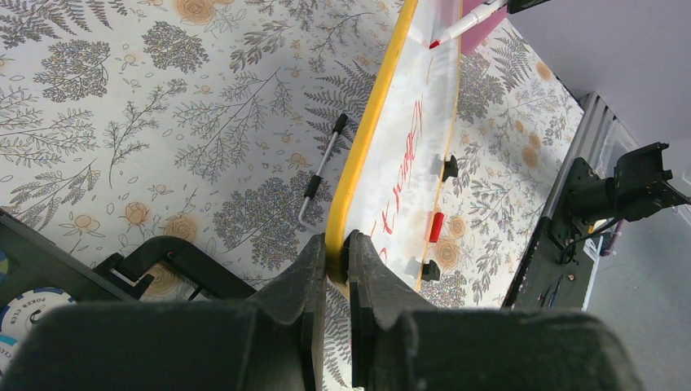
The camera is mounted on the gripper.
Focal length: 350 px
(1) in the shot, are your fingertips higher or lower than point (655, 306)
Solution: The fingertips are higher in the shot.
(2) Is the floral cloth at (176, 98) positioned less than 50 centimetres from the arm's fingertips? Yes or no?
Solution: yes
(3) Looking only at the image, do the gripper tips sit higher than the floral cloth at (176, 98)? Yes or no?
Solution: No.
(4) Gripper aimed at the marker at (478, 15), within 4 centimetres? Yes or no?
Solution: no
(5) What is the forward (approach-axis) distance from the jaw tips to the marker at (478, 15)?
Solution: Still 16.4 centimetres.
